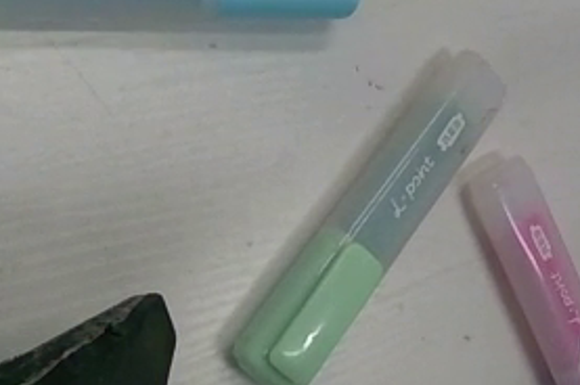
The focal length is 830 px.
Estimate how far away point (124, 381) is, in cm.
12.9
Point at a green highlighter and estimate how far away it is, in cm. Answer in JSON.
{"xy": [281, 348], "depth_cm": 21.6}
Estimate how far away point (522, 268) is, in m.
0.267
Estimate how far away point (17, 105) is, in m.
0.195
